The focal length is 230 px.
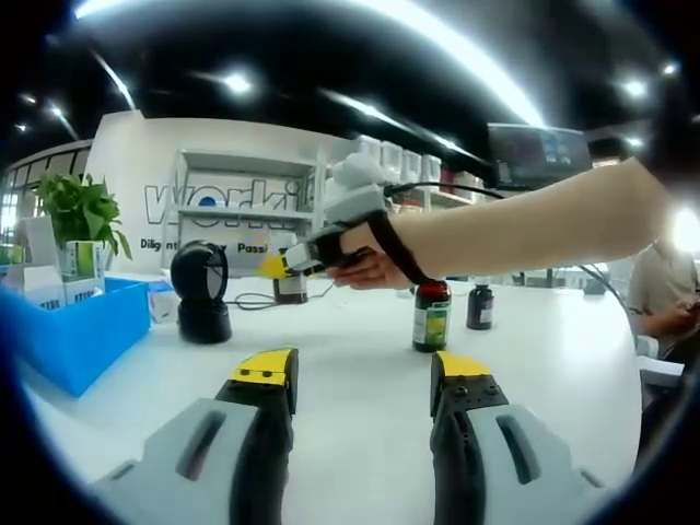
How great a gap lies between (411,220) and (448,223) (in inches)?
1.46

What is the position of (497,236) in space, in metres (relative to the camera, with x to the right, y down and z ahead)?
(0.124, -0.024, 0.177)

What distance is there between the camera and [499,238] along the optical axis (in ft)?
0.578

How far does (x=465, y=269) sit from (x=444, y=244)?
3.2cm

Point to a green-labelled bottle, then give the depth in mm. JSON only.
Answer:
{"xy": [432, 318], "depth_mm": 265}

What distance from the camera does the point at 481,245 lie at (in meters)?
0.185

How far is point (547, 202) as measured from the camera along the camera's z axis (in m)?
0.148

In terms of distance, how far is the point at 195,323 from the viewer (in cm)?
24.2

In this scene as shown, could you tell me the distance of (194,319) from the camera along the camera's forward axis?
0.793 ft

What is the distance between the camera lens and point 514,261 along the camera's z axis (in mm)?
178

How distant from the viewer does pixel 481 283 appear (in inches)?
13.87

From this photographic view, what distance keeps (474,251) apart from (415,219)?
64mm

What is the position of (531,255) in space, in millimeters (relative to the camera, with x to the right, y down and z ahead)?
(157, -8, 166)

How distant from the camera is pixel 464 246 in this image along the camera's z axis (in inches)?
7.60

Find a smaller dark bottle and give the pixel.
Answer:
(479, 306)
